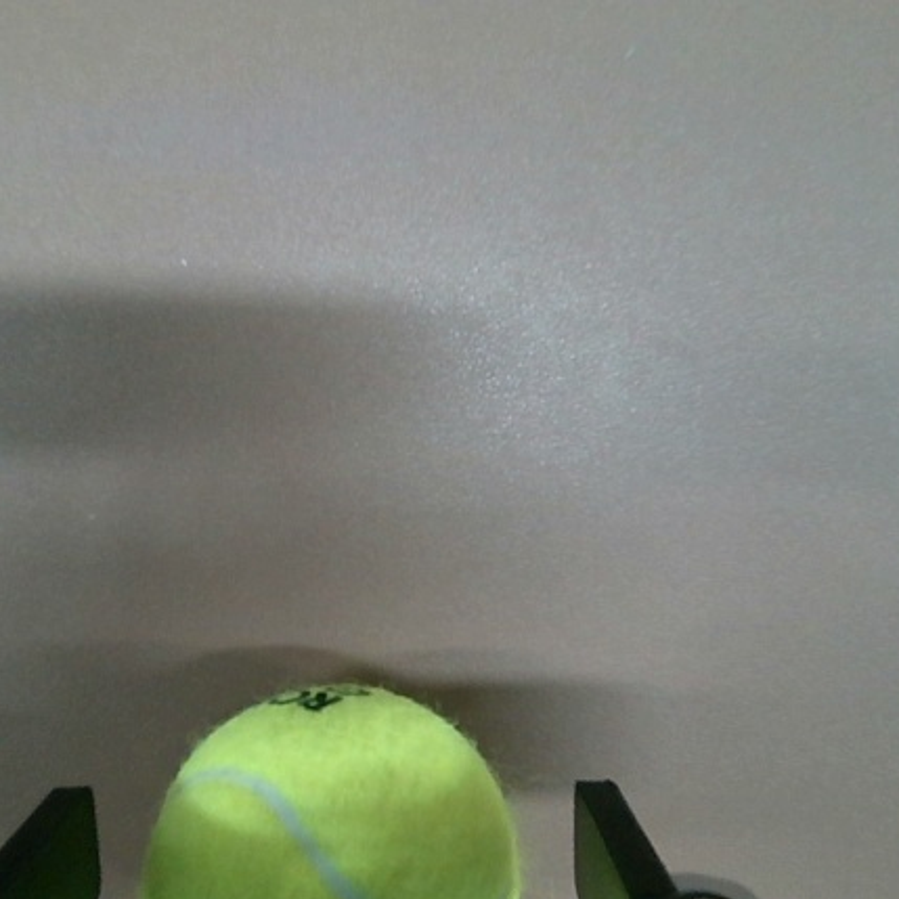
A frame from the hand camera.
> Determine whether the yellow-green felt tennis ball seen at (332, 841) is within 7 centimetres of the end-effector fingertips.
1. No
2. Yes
2. Yes
